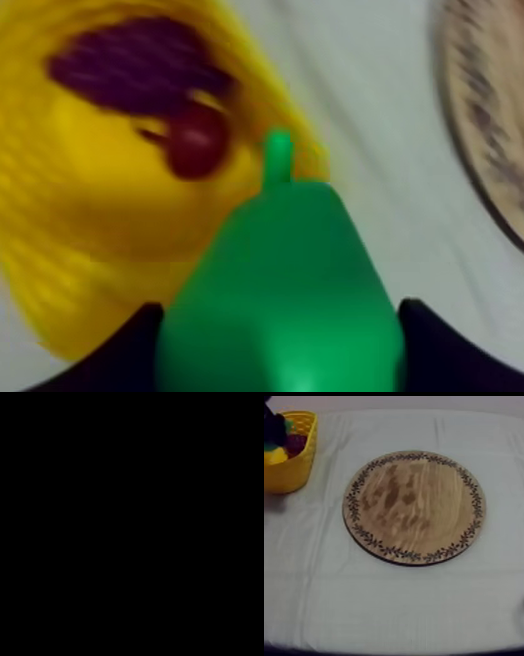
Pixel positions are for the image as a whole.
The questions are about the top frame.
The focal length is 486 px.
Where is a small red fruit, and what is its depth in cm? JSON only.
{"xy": [196, 143], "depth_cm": 30.2}
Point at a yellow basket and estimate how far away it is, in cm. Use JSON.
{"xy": [14, 193], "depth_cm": 29.5}
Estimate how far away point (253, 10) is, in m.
0.341
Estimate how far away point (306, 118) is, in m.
0.337
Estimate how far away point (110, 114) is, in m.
0.343
